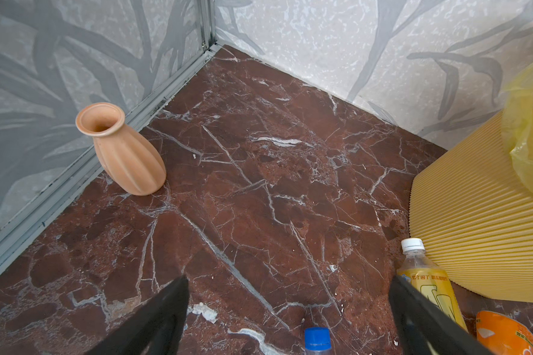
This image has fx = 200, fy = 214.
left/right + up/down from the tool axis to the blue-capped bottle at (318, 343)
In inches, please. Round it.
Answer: Shift it 1 inch right and 7 inches down.
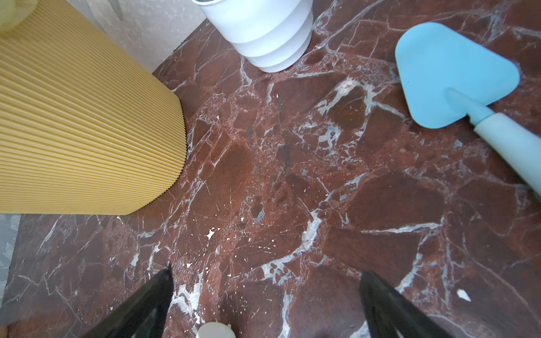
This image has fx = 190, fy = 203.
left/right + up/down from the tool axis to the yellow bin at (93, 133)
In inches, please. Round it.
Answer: Shift it 7 inches left and 1 inch up.
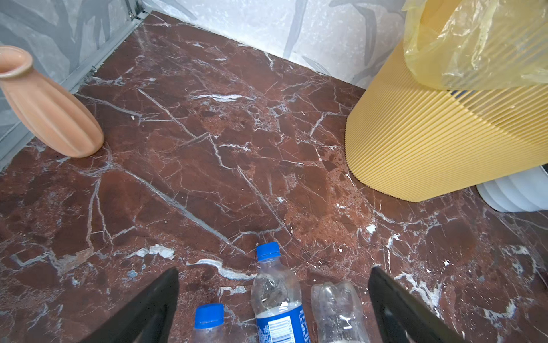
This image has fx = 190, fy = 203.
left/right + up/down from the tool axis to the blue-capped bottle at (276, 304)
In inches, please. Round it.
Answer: Shift it 0 inches right and 5 inches down.
